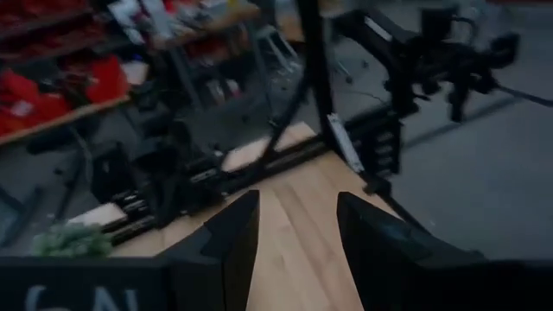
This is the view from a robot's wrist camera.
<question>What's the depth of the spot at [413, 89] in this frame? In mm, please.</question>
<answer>759</answer>
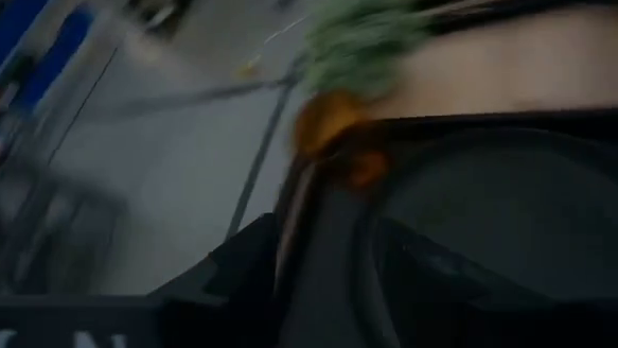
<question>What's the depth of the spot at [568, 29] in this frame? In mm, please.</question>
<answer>376</answer>
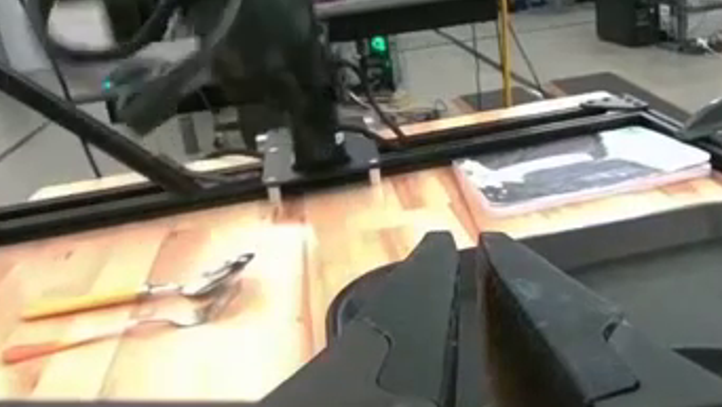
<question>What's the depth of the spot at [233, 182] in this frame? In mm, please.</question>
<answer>743</answer>
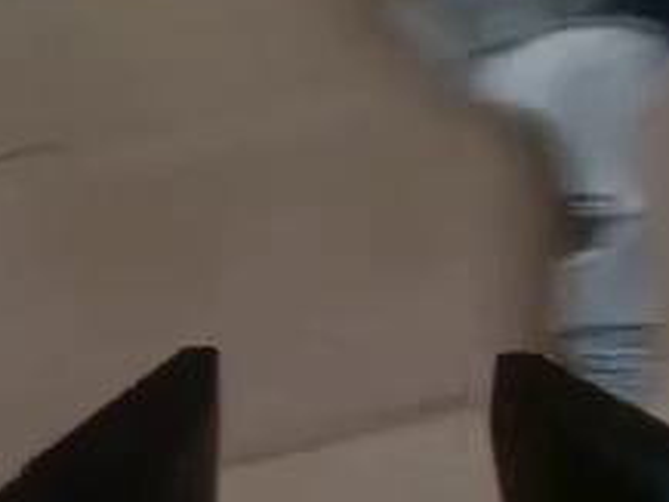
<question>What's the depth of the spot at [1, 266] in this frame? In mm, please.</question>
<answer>128</answer>
